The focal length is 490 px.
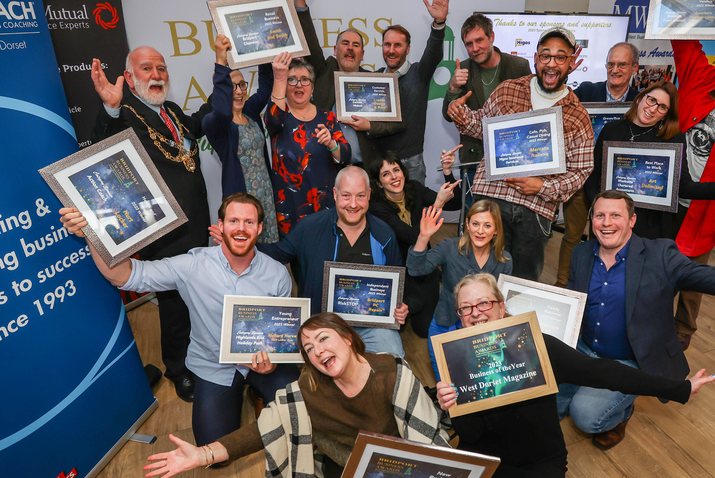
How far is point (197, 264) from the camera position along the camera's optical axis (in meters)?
2.64

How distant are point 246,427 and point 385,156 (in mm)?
2060

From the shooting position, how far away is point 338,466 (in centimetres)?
218

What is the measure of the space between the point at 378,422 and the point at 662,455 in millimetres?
1788

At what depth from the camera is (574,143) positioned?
10.6 ft

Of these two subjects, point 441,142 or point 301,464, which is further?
point 441,142

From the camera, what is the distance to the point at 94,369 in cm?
257

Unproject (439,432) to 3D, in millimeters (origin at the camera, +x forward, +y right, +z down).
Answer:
(2018, 348, 814)

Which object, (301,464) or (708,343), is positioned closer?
(301,464)

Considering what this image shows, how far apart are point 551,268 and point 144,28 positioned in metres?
4.07

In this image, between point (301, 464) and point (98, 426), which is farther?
point (98, 426)

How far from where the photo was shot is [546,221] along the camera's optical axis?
3338 mm

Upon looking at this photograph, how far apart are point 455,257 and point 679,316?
1.80 meters

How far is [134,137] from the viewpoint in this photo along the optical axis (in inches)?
95.0

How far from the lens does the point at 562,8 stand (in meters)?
6.43

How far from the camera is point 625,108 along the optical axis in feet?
13.4

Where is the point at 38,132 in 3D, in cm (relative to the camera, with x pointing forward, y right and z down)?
(223, -139, -46)

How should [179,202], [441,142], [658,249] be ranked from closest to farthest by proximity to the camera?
1. [658,249]
2. [179,202]
3. [441,142]

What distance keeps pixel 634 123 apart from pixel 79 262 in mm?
3472

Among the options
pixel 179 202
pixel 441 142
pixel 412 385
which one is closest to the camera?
pixel 412 385

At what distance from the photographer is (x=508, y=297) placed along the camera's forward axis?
8.71 feet

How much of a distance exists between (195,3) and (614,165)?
11.3 ft

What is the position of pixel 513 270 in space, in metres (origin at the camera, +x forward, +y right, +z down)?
(3.40, 1.10, 0.22)
